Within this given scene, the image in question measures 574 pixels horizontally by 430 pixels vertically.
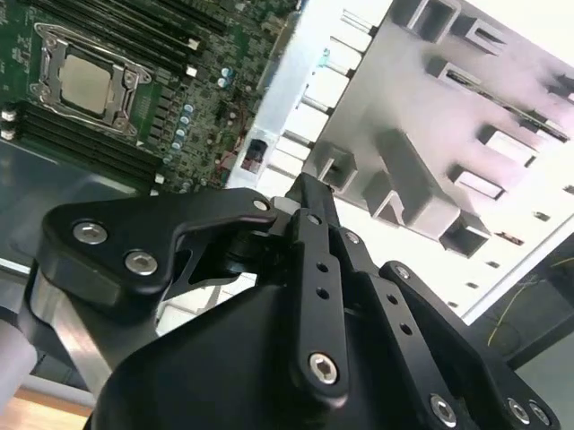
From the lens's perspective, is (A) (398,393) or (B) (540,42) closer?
(A) (398,393)

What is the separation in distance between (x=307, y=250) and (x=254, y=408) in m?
0.047

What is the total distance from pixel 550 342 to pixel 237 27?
1.977 metres

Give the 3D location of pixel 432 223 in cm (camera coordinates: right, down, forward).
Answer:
(10.1, 0.8, 24.3)

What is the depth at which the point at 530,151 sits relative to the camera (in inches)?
13.55

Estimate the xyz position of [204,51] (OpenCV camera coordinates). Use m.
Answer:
(-0.070, -0.139, 0.305)

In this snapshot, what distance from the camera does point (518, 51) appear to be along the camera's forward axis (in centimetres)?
30.8

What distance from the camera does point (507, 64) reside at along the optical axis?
0.313 metres

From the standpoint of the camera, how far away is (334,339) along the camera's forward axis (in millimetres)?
73

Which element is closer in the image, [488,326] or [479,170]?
[479,170]

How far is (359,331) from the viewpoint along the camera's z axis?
0.294 ft

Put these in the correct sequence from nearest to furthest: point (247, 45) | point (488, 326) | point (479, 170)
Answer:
point (247, 45)
point (479, 170)
point (488, 326)

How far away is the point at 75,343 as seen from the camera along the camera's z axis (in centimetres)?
7.1

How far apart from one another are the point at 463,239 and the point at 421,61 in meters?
0.200

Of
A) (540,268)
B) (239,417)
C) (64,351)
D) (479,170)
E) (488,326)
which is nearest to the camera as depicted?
(239,417)

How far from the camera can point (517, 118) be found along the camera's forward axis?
0.338 metres

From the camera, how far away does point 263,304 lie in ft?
0.275

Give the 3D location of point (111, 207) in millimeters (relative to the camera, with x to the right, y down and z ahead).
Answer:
(-42, -1, 85)

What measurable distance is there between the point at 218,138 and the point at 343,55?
140 mm

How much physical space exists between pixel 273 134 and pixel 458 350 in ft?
0.436

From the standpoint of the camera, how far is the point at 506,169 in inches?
14.37

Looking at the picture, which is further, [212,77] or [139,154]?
[139,154]

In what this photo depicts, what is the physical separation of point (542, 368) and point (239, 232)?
207.8 cm
